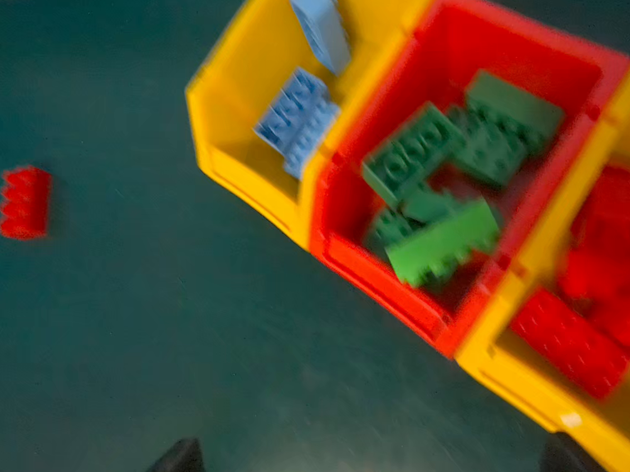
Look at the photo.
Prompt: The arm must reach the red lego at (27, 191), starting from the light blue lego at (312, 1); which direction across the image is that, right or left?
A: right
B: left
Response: B

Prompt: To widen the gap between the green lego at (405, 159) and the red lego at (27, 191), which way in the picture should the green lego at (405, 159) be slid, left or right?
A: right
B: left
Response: A

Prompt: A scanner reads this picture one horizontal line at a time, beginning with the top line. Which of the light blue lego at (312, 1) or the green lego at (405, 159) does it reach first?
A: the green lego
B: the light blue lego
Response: B

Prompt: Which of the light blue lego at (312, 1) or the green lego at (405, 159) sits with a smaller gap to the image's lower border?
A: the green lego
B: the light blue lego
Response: A

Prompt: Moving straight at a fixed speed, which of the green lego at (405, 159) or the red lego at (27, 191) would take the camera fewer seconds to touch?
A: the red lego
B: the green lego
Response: B

